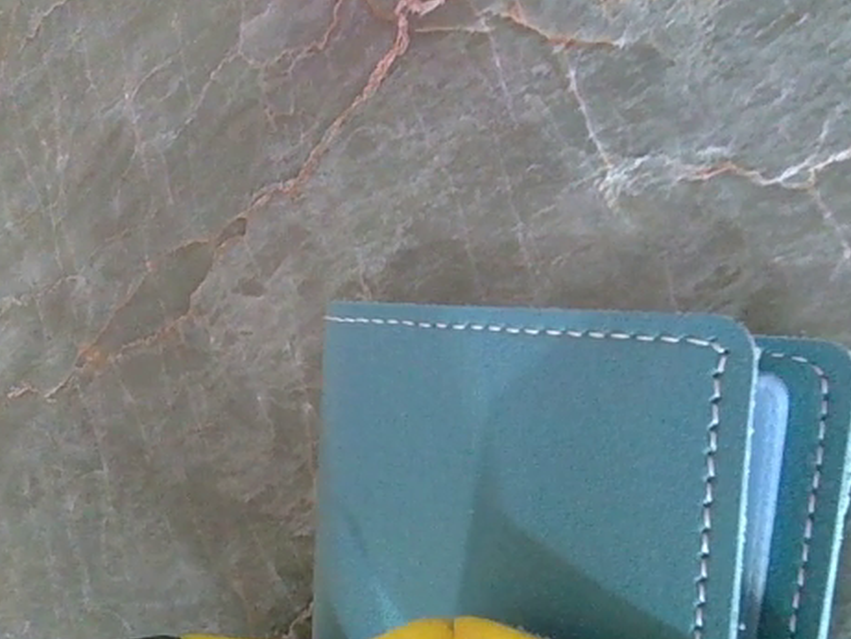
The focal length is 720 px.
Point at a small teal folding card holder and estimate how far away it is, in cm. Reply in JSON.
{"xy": [619, 486], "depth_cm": 8.7}
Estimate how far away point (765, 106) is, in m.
0.095
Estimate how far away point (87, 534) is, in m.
0.194
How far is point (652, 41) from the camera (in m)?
0.103
